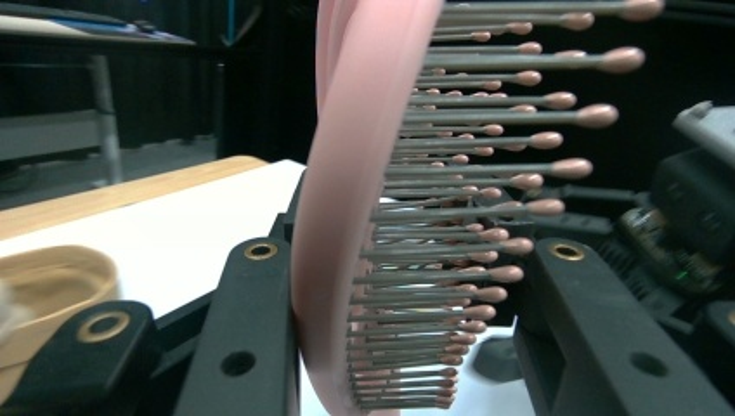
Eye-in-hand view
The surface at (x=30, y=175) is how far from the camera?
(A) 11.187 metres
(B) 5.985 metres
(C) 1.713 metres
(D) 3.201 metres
(C)

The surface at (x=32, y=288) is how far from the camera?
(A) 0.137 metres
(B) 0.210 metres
(B)

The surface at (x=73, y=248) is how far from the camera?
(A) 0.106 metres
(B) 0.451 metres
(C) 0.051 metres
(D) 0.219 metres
(D)

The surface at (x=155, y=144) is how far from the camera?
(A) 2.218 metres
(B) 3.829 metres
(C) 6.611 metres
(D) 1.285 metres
(A)

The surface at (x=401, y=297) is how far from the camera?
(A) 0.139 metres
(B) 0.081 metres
(B)

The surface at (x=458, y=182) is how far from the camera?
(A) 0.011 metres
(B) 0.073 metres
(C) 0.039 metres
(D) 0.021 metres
(B)

